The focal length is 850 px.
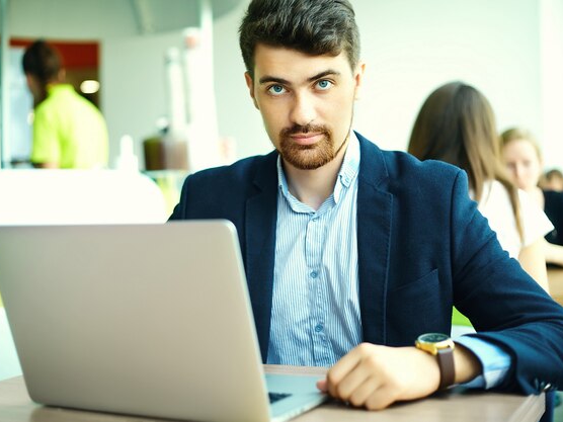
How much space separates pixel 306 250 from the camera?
5.05 feet

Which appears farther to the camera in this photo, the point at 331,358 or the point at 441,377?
the point at 331,358

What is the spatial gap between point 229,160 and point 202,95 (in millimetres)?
436

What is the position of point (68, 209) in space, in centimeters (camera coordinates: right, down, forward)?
(-56, 0, 223)

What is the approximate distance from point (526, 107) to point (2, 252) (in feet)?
19.7

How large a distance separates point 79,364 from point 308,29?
2.38 ft

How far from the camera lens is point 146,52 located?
847 cm

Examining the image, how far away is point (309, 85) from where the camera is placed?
1466mm

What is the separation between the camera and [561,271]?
9.59ft

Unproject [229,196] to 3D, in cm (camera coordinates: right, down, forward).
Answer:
(-10, -3, 163)

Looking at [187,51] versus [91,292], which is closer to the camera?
[91,292]

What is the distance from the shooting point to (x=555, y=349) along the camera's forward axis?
117 cm

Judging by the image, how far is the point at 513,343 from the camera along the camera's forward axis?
1134 mm

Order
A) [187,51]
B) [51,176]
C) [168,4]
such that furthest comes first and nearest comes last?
[187,51] → [168,4] → [51,176]

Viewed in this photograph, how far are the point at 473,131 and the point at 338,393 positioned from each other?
1702 millimetres

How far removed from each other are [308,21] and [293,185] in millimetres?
309

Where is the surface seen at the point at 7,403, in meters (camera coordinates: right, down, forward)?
(-0.37, 0.26, 1.14)

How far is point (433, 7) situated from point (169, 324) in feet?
21.5

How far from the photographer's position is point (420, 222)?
146cm

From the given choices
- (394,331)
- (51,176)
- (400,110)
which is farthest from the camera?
(400,110)

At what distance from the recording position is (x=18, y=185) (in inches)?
84.1

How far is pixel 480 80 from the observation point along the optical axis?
22.1 ft
